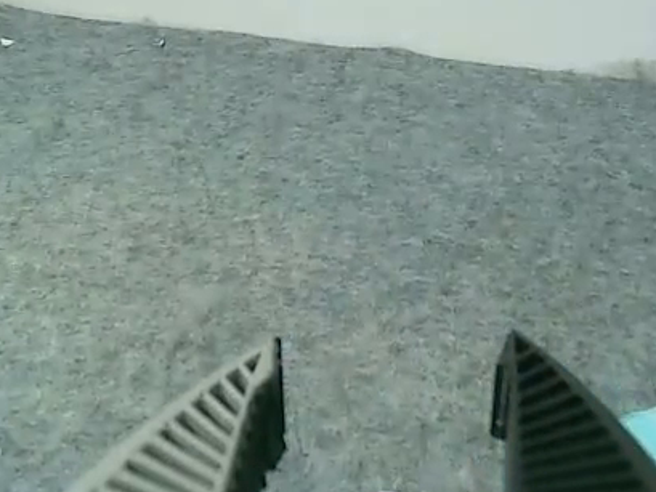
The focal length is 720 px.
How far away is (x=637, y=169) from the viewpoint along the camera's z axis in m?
0.32

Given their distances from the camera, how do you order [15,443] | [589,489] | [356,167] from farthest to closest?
[356,167] > [15,443] > [589,489]

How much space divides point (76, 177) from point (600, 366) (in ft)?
0.76

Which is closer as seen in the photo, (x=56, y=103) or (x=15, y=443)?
(x=15, y=443)

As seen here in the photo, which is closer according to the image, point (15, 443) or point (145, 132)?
point (15, 443)

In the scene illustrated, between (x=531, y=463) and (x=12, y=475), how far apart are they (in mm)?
195

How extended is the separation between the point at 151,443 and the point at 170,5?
0.37 meters

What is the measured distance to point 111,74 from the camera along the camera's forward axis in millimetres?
377

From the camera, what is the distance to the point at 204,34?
40.0 cm

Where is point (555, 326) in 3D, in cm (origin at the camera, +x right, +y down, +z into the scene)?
(8.4, 3.0, 26.5)

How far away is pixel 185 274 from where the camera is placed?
0.943ft

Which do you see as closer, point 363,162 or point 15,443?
point 15,443

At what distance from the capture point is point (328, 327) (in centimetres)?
26.8

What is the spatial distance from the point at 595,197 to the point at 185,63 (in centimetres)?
21.8

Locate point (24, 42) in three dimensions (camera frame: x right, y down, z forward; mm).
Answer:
(-164, -111, 403)

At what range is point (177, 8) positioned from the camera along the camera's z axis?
42.5cm

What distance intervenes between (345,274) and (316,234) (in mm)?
25

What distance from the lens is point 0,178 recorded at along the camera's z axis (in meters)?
0.33

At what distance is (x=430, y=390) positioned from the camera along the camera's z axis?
24.9 centimetres

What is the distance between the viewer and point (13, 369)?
0.860 ft

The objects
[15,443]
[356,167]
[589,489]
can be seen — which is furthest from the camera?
[356,167]

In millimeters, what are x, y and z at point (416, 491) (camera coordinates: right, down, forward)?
(28, 77, 226)
